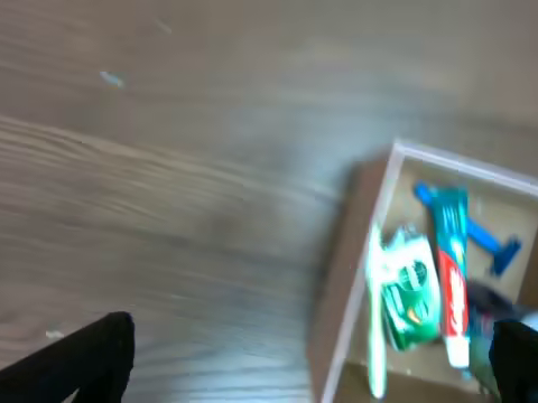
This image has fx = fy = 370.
Operator: How big is the gap between the gripper tips and the blue razor at (493, 243)? (Unit: cm) Tell me briefly.
Robot: About 29.1 cm straight-line.
